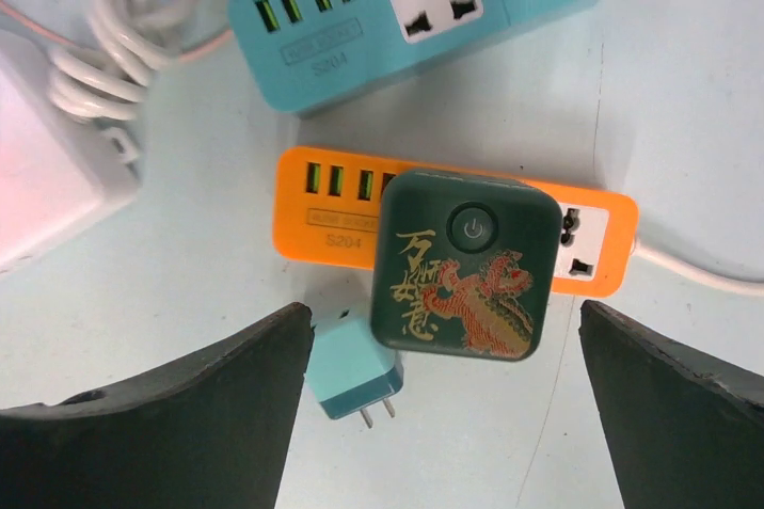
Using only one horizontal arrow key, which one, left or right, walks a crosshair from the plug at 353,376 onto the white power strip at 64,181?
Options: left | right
left
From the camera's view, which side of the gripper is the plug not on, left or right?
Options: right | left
right
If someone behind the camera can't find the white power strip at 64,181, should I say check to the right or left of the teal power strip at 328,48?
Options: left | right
left
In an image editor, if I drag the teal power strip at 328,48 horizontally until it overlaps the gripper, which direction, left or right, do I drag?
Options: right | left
right
